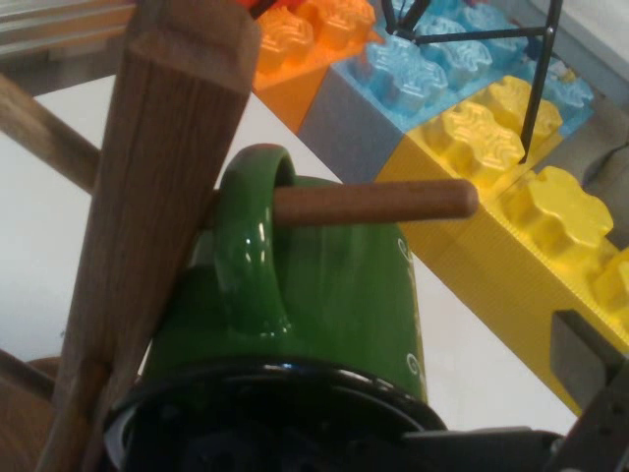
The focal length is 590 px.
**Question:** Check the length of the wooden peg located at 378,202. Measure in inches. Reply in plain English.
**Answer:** In the real world, the longest dimension of the wooden peg located at 378,202 is about 1.7 inches.

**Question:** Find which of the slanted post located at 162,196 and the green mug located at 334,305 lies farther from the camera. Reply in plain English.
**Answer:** Out of the slanted post located at 162,196 and the green mug located at 334,305, the one further from the camera is the green mug.

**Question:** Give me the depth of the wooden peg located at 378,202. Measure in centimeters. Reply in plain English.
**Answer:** From where the picture was taken, the wooden peg located at 378,202 is about 12.9 centimeters away.

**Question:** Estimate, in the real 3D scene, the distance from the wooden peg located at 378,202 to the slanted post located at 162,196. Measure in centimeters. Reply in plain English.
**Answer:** As the crow flies, the wooden peg located at 378,202 to the slanted post located at 162,196 is 4.5 centimeters.

